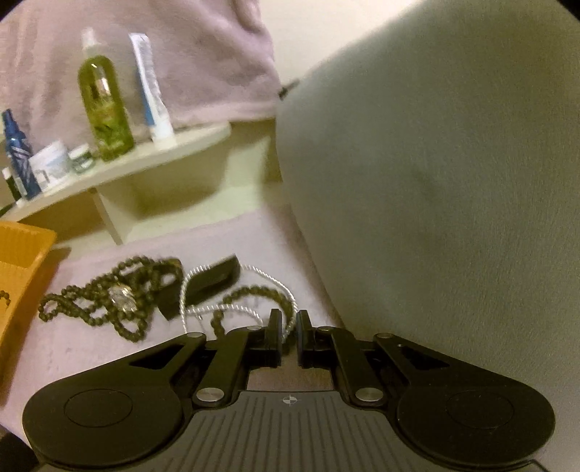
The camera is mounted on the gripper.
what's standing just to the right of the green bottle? a white and blue tube is standing just to the right of the green bottle.
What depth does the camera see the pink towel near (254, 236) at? 26.0 cm
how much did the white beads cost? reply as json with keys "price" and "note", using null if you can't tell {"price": null, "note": "can't tell the price from the photo"}
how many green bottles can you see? there is one green bottle.
